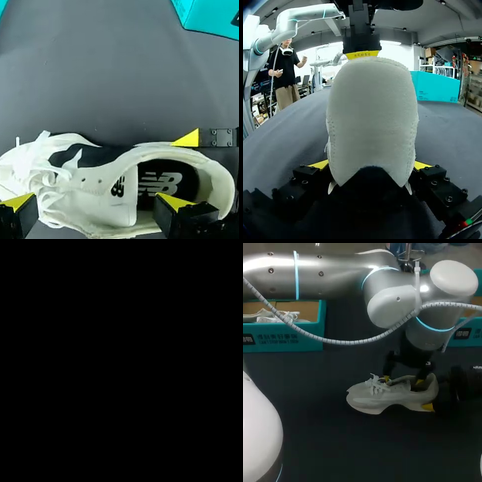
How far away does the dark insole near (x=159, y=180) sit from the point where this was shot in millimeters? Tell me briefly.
The dark insole near (x=159, y=180) sits about 172 millimetres away.
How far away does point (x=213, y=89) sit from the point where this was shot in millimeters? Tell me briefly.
Point (x=213, y=89) sits about 220 millimetres away.
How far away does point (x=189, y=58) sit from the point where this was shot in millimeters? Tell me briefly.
Point (x=189, y=58) sits about 229 millimetres away.
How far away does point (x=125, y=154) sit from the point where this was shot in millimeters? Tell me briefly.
Point (x=125, y=154) sits about 132 millimetres away.
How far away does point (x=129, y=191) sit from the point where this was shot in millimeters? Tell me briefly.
Point (x=129, y=191) sits about 117 millimetres away.
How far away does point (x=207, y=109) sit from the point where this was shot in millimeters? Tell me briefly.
Point (x=207, y=109) sits about 216 millimetres away.
